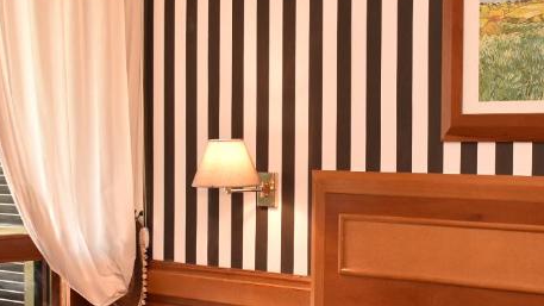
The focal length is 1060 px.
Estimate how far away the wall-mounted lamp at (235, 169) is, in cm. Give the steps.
Endpoints: (198, 160), (278, 185)
Real size ≈ 30.0 cm
Size in pixels = √((278 - 198)² + (185 - 160)²) = 84 px
Depth = focal length × real size / size in pixels = 1060 × 30.0 / 84 = 378.6 cm
